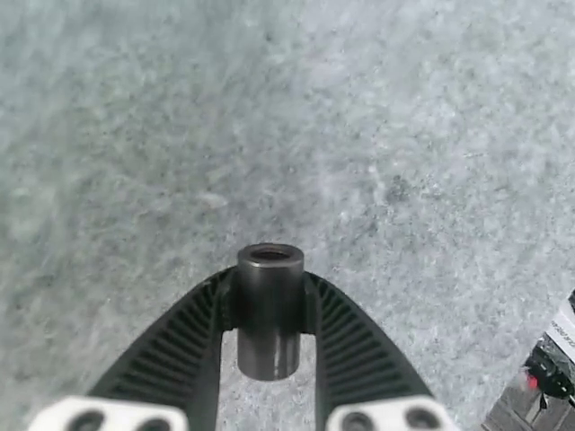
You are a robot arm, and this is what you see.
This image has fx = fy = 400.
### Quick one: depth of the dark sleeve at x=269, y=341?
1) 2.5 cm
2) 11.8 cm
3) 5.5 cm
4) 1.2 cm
2

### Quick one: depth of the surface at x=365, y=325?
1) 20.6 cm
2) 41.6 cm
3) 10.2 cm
3

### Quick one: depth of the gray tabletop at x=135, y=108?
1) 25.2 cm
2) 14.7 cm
2

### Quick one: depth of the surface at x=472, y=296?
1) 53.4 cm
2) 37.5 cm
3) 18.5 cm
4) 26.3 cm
3

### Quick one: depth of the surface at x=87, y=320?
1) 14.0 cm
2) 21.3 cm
1

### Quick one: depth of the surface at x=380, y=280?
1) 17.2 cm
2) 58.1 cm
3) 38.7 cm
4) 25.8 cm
1

